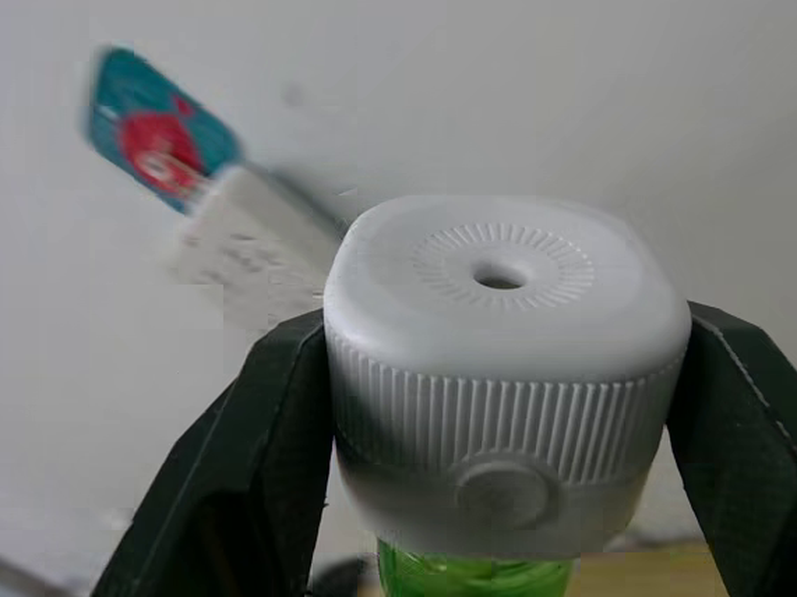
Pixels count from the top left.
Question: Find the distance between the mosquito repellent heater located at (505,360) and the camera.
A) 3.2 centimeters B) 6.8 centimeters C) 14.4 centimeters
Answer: B

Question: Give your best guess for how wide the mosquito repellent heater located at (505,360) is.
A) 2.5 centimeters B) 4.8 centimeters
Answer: B

